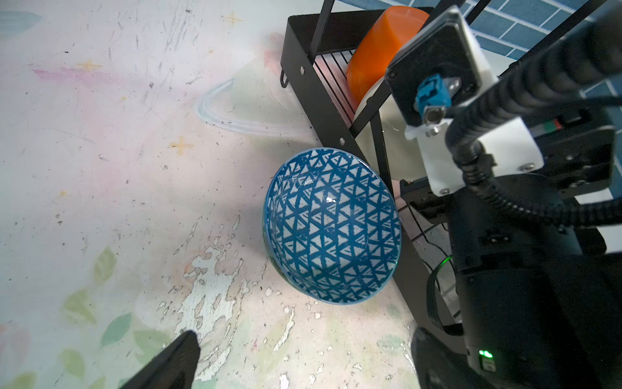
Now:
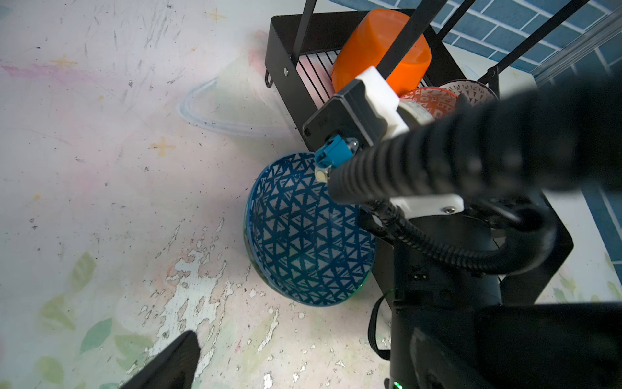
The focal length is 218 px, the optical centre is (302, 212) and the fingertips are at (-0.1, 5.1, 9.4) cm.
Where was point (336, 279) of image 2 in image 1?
[358, 277]
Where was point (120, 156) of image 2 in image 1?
[140, 154]
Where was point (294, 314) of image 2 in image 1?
[311, 314]
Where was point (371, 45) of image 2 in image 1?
[388, 42]
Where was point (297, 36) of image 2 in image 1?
[315, 35]
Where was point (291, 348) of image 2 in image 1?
[307, 349]
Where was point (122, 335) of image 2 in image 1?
[141, 330]
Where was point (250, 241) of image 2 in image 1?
[267, 238]
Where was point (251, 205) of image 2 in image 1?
[268, 202]
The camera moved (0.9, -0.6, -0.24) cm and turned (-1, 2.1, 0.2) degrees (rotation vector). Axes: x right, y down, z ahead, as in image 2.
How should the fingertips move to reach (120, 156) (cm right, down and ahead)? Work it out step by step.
In image 1: (140, 154)
Lens distortion: small
Corrected for the turn = (140, 154) rotated by (1, -2.1, -0.2) degrees = (126, 149)
Shift in y = 149 - 156 = -7 px, too small to triangulate
Estimated depth ≈ 23.3 cm
Right of the camera ≈ -19.4 cm
Down from the camera ≈ -5.7 cm
From the fingertips = (right, down, depth) - fingertips = (-19.4, -5.7, 23.3) - (-0.1, 5.1, 9.4) = (-19.3, -10.8, 13.9) cm
Between the fingers? no
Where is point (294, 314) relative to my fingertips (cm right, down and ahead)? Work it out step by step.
In image 1: (311, 314)
Lens distortion: small
Corrected for the turn = (311, 314) rotated by (1, -2.1, -0.2) degrees = (303, 309)
Shift in x = 303 - 294 = 9 px, too small to triangulate
Estimated depth ≈ 23.9 cm
Right of the camera ≈ -0.8 cm
Down from the camera ≈ 10.4 cm
From the fingertips = (right, down, depth) - fingertips = (-0.8, 10.4, 23.9) - (-0.1, 5.1, 9.4) = (-0.7, 5.3, 14.5) cm
Between the fingers? no
